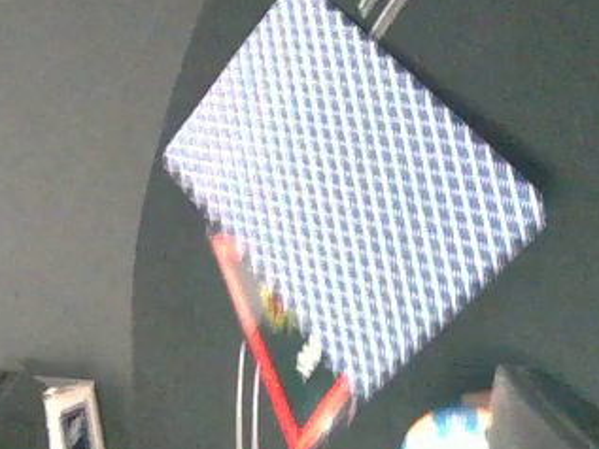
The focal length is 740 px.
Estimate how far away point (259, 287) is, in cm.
19.6
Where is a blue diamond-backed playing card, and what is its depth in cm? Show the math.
Location: (359, 197)
Edge pixels: (223, 70), (461, 308)
Size in pixels = sqrt((461 - 223)^2 + (308 - 70)^2) = 337 px
Physical size: about 8.8 cm
Distance from the camera = focal length * physical size / size in pixels = 740 * 8.8 / 337 = 19.3 cm
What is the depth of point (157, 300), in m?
0.23
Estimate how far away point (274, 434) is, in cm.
21.0
